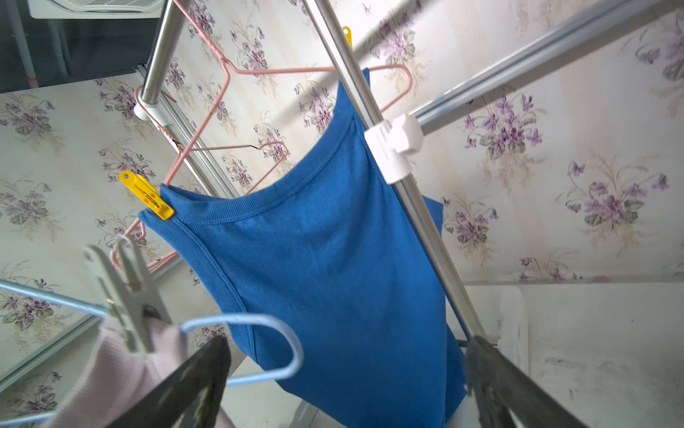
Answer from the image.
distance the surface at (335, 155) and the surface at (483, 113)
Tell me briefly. I'd say 31.9 cm.
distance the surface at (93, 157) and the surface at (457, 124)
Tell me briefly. I'd say 98.1 cm.
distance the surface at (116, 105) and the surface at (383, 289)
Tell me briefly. I'd say 97.6 cm.
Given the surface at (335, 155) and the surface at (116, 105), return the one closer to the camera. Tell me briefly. That's the surface at (335, 155).
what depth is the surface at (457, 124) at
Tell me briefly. Roughly 47.0 cm from the viewpoint.
